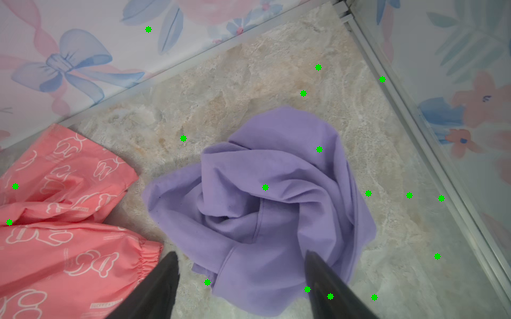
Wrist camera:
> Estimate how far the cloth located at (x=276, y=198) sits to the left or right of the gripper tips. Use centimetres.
4.0cm right
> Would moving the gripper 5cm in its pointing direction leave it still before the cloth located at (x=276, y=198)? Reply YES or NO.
YES
